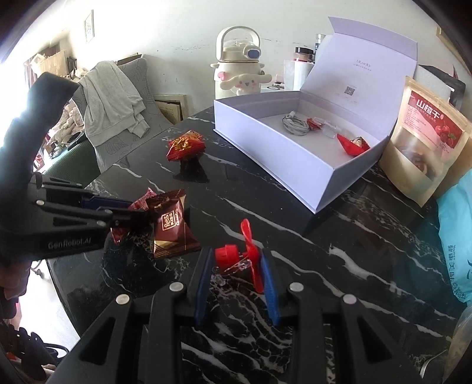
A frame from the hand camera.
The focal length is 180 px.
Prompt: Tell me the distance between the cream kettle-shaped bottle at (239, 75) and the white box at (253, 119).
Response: approx. 14.5 cm

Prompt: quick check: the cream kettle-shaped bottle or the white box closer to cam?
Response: the white box

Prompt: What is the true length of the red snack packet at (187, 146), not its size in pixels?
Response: approx. 5.1 cm

